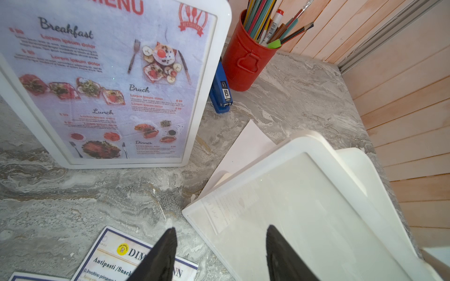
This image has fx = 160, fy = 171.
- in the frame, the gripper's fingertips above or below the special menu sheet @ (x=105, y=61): Below.
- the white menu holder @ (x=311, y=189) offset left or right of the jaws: 6.4 centimeters to the right.
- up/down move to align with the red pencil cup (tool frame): 8.9 centimeters up.
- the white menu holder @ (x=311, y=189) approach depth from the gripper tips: 2.3 centimeters.
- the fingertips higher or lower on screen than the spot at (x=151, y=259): Higher.
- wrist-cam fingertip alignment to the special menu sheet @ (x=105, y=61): 8.9 centimeters to the left, 8.7 centimeters up.
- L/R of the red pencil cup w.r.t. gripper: Right.
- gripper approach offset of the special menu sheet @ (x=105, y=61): 7.3 centimeters.
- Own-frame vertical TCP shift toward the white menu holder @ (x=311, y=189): Up.
